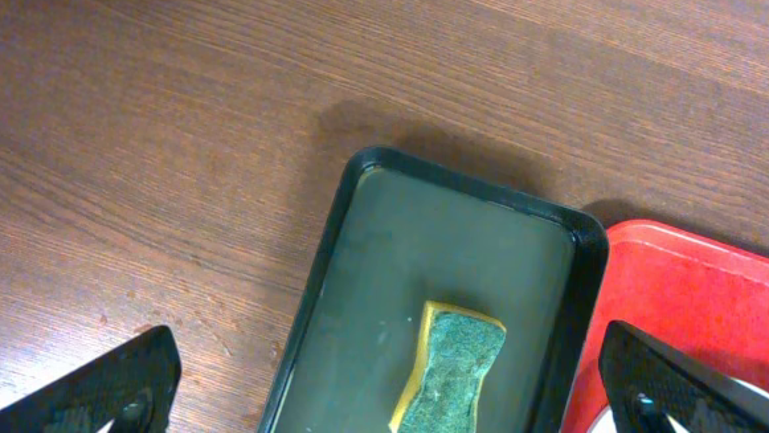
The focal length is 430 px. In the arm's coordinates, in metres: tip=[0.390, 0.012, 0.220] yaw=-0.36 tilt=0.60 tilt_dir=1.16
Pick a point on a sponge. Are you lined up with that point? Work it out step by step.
Sponge: pixel (461, 335)
Spot straight below the gripper: (380, 284)
Error right in the picture: about 0.056 m
Error up in the picture: about -0.031 m
Picture right, in the arm's axes = (cos(yaw), sin(yaw)) = (cos(-0.36), sin(-0.36)) = (0.936, -0.352)
Picture up, in the arm's axes = (-sin(yaw), cos(yaw)) = (0.352, 0.936)
Move = error right * picture right + error up * picture up = 0.056 * (0.936, -0.352) + (-0.031) * (0.352, 0.936) = (0.042, -0.049) m
New position = tip + move = (0.390, 0.012) + (0.042, -0.049) = (0.432, -0.037) m
Distance to move = sqrt(0.042^2 + (-0.049)^2) = 0.065 m
Lined up (within 0.02 m)? 0.065 >= 0.02, so no
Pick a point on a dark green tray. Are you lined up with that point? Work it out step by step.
Dark green tray: pixel (437, 236)
Spot straight below the gripper: (380, 284)
Error right in the picture: about 0.043 m
Error up in the picture: about 0.036 m
Picture right, in the arm's axes = (cos(yaw), sin(yaw)) = (cos(-0.36), sin(-0.36)) = (0.936, -0.352)
Picture up, in the arm's axes = (-sin(yaw), cos(yaw)) = (0.352, 0.936)
Move = error right * picture right + error up * picture up = 0.043 * (0.936, -0.352) + 0.036 * (0.352, 0.936) = (0.053, 0.019) m
New position = tip + move = (0.390, 0.012) + (0.053, 0.019) = (0.443, 0.031) m
Distance to move = sqrt(0.053^2 + 0.019^2) = 0.056 m
Lined up (within 0.02 m)? 0.056 >= 0.02, so no
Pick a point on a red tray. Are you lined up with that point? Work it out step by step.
Red tray: pixel (714, 298)
Spot straight below the gripper: (380, 284)
Error right in the picture: about 0.259 m
Error up in the picture: about -0.009 m
Picture right, in the arm's axes = (cos(yaw), sin(yaw)) = (cos(-0.36), sin(-0.36)) = (0.936, -0.352)
Picture up, in the arm's axes = (-sin(yaw), cos(yaw)) = (0.352, 0.936)
Move = error right * picture right + error up * picture up = 0.259 * (0.936, -0.352) + (-0.009) * (0.352, 0.936) = (0.239, -0.100) m
New position = tip + move = (0.390, 0.012) + (0.239, -0.100) = (0.629, -0.088) m
Distance to move = sqrt(0.239^2 + (-0.100)^2) = 0.259 m
Lined up (within 0.02 m)? 0.259 >= 0.02, so no
